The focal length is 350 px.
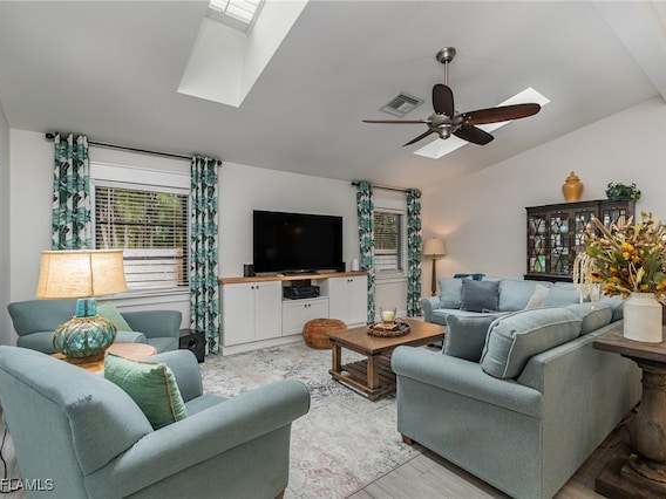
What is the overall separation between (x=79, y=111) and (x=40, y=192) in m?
0.92

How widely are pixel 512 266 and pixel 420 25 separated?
13.1 feet

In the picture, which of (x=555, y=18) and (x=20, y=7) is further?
(x=555, y=18)

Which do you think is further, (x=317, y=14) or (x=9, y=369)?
(x=317, y=14)

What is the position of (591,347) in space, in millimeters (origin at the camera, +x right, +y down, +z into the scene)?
(1447, 547, 1876)

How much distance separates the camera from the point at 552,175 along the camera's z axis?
16.2ft

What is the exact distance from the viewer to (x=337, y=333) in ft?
11.3

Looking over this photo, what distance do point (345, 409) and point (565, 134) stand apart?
479cm

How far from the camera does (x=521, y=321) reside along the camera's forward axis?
1.67 metres

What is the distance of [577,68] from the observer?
340 centimetres

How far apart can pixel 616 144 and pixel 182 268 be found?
18.8 feet

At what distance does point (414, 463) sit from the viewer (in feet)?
6.78

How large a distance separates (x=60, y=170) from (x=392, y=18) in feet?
11.2

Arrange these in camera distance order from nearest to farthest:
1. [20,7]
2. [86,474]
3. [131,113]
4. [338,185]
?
[86,474] → [20,7] → [131,113] → [338,185]

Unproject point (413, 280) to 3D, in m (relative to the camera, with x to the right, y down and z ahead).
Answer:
(1.52, 0.58, 6.46)

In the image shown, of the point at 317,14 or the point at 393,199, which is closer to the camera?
the point at 317,14

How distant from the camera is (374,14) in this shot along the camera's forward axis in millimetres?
2533

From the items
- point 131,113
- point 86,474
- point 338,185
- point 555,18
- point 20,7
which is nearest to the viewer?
point 86,474

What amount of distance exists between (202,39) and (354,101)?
1.49 m

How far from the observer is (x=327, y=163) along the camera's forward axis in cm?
502

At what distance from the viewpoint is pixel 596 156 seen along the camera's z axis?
4509mm

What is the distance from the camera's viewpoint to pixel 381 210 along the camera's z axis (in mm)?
6223

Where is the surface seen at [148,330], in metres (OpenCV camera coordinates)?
(-1.73, 0.77, 3.35)
